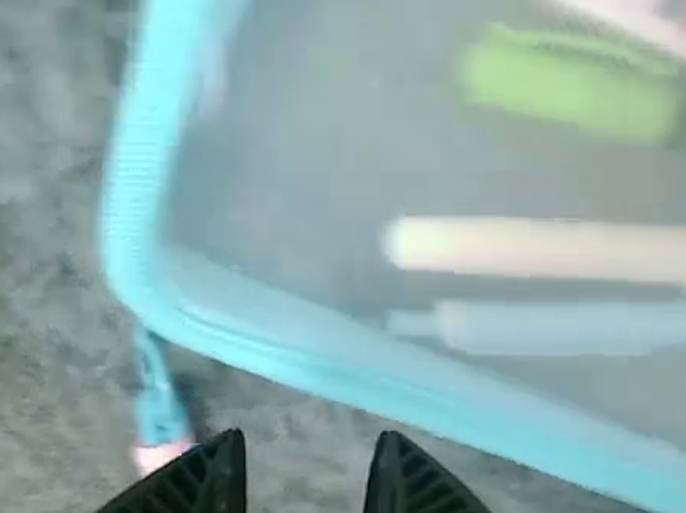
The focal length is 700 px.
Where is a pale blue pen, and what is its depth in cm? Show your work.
Location: (559, 326)
Endpoints: (582, 302), (582, 355)
Size in the image = 355 - 302 = 53 px
True size ~ 1.3 cm
Distance from the camera = focal length * true size / size in the image = 700 * 1.3 / 53 = 17.2 cm
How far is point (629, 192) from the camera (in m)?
0.152
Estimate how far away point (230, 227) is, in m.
0.154
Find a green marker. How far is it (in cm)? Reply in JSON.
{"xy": [568, 81], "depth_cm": 14.2}
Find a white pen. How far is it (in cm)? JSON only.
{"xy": [559, 247], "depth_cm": 15.6}
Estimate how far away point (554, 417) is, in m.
0.174
